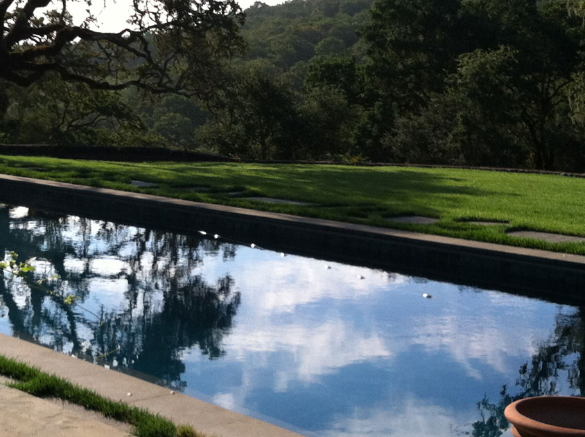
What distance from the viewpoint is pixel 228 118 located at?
91.8ft

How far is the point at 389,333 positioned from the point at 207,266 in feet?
10.2

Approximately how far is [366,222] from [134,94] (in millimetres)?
33072

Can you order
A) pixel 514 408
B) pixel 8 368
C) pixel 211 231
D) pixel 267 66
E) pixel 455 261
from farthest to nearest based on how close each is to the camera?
pixel 267 66 > pixel 211 231 > pixel 455 261 > pixel 8 368 > pixel 514 408

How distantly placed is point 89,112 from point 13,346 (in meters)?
24.6

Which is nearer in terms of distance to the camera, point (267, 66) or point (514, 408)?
point (514, 408)

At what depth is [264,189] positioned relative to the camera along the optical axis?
47.1 ft

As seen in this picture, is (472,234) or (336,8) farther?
(336,8)

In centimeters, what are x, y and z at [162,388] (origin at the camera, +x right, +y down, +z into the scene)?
(-66, 86, 494)

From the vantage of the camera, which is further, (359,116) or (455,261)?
(359,116)

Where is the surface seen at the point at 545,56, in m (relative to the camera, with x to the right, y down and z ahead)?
(7.37, -4.73, 28.51)

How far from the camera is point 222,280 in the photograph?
31.6ft

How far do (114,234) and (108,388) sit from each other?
24.8 ft

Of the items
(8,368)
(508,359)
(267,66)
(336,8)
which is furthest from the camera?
(336,8)

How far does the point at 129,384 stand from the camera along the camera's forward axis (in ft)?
16.3

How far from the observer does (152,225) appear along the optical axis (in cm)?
1271

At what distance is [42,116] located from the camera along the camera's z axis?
3231 centimetres

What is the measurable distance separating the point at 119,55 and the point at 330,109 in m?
7.36

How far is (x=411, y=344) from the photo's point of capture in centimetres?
748

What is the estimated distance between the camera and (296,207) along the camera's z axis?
12.1 m

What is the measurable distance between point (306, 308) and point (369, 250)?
7.02 feet

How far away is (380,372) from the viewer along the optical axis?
22.3ft

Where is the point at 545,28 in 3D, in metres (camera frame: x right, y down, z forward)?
(7.52, -5.68, 29.13)
